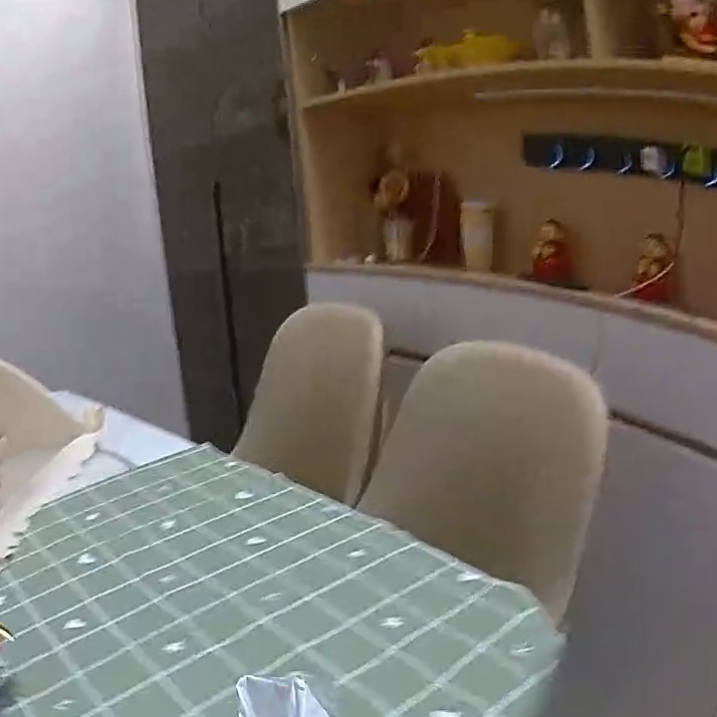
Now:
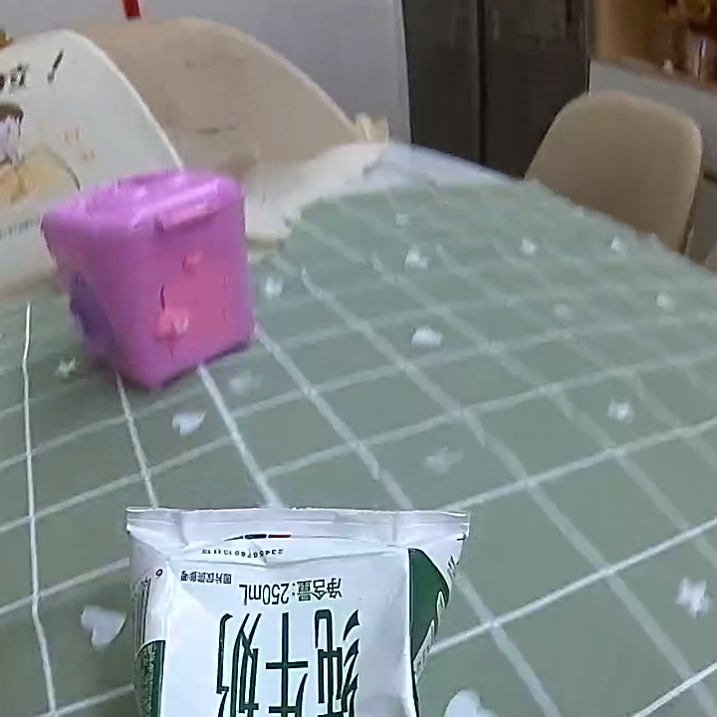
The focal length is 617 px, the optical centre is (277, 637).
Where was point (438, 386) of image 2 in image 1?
[72, 658]
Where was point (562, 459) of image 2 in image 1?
[124, 689]
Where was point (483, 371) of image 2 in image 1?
[99, 642]
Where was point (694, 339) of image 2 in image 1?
[262, 567]
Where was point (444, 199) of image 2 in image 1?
[129, 486]
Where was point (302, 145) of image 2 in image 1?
[39, 451]
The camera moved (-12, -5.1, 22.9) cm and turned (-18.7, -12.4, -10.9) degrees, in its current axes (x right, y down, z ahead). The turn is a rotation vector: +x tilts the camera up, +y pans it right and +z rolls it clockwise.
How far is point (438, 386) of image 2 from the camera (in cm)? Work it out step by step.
Match in image 1: (72, 658)
Lens distortion: too large to triangulate
Estimated depth ≈ 25.5 cm
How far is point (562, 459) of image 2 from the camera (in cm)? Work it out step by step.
Match in image 1: (124, 689)
Lens distortion: too large to triangulate
Estimated depth ≈ 22.0 cm
